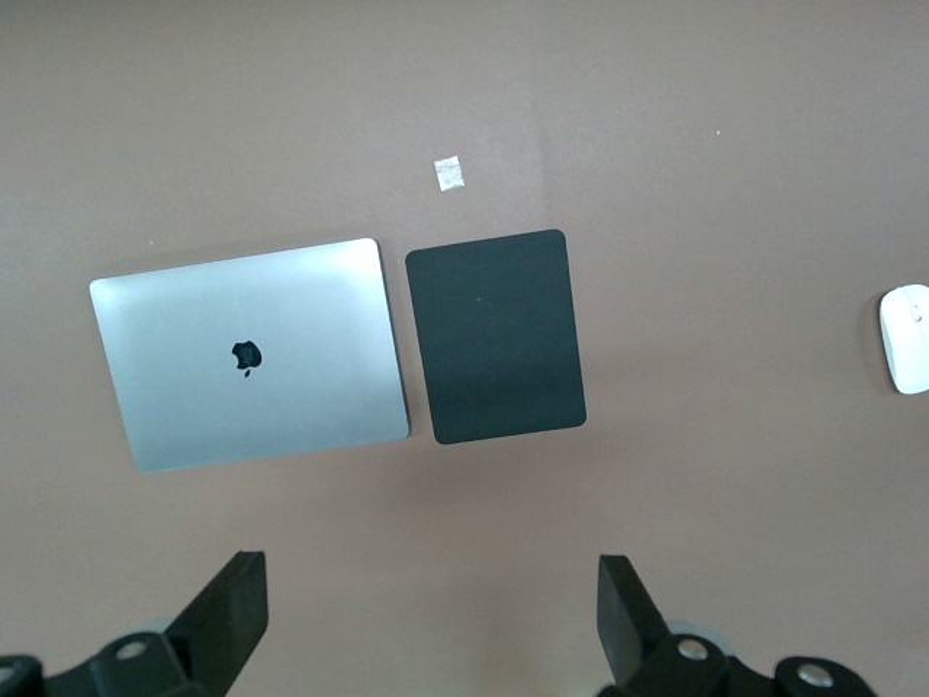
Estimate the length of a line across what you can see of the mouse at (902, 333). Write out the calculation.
True span: about 11.2 cm
Edges: (902, 286), (902, 394)
Span in the image = 394 - 286 = 108 px
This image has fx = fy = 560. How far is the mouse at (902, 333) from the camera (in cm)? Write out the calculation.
Distance from the camera = focal length * true span / span in the image = 560 * 11.2 / 108 = 58.1 cm
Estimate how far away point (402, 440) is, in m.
0.610
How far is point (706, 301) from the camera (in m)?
0.579
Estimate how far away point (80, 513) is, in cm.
63.4
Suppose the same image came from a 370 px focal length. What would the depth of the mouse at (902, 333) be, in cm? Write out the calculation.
Distance from the camera = focal length * true span / span in the image = 370 * 11.2 / 108 = 38.4 cm
